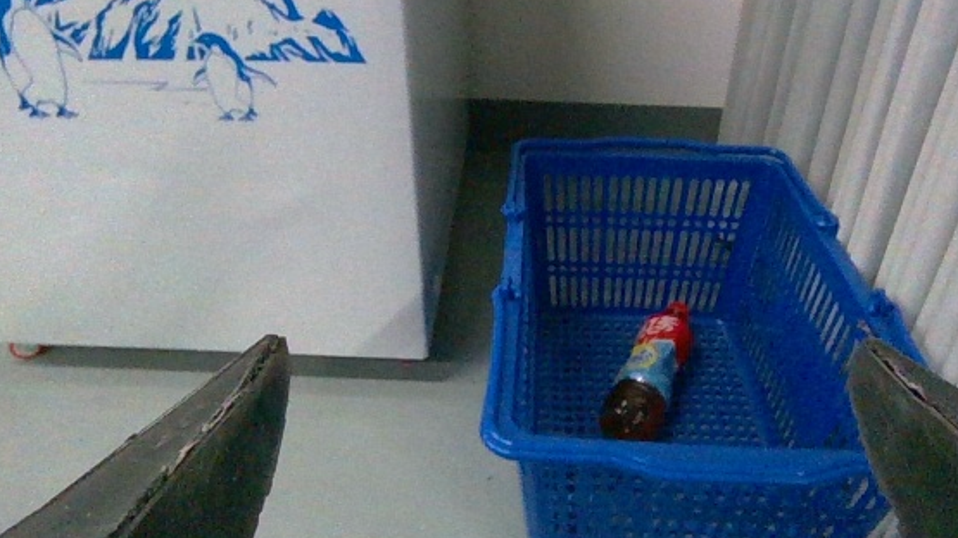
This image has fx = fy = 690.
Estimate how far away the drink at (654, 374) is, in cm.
74.3
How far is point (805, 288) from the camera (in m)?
0.692
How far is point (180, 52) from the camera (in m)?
0.595
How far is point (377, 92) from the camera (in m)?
0.618
